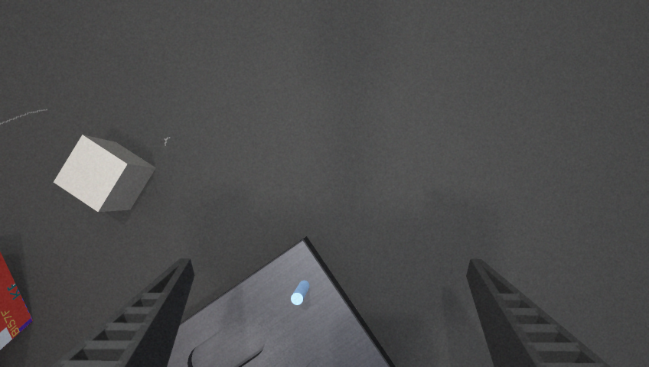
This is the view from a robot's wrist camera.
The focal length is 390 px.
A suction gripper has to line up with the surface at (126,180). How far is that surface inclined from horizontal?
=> 90 deg
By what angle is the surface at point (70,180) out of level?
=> 0 deg
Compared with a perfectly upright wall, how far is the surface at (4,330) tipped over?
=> 0 deg
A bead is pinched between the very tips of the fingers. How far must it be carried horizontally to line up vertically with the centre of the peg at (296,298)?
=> 0.022 m
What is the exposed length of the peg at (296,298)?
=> 0.020 m
